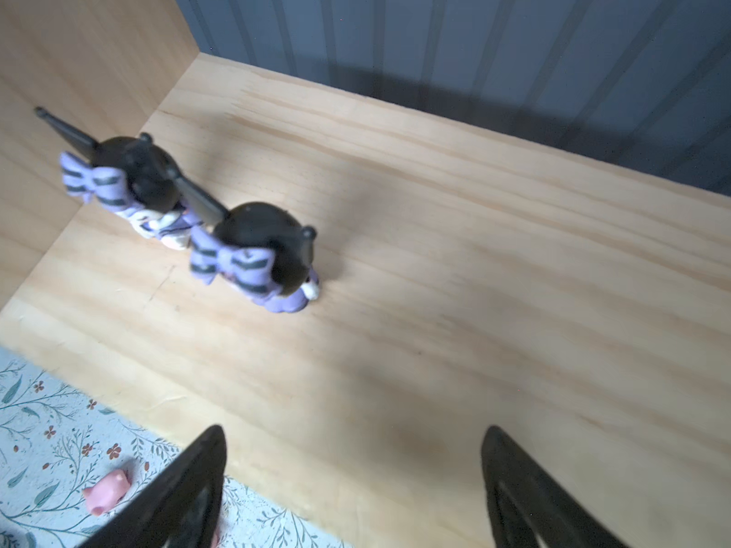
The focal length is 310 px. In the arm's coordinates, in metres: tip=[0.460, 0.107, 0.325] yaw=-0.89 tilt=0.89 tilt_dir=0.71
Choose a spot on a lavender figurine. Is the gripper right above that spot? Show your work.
Lavender figurine: pixel (121, 176)
Spot straight below the gripper: (354, 434)
Offset right in the picture ~ -0.086 m
Offset up in the picture ~ 0.085 m
Picture right, in the arm's axes = (cos(yaw), sin(yaw)) = (cos(-0.89), sin(-0.89)) = (0.629, -0.777)
Picture up, in the arm's axes = (-sin(yaw), cos(yaw)) = (0.777, 0.629)
Move = offset right * picture right + offset up * picture up = -0.086 * (0.629, -0.777) + 0.085 * (0.777, 0.629) = (0.012, 0.120) m
New position = tip + move = (0.460, 0.107) + (0.012, 0.120) = (0.472, 0.227) m
Length of the move = sqrt(0.012**2 + 0.120**2) = 0.121 m
Lined up (within 0.02 m)? 0.121 >= 0.02, so no
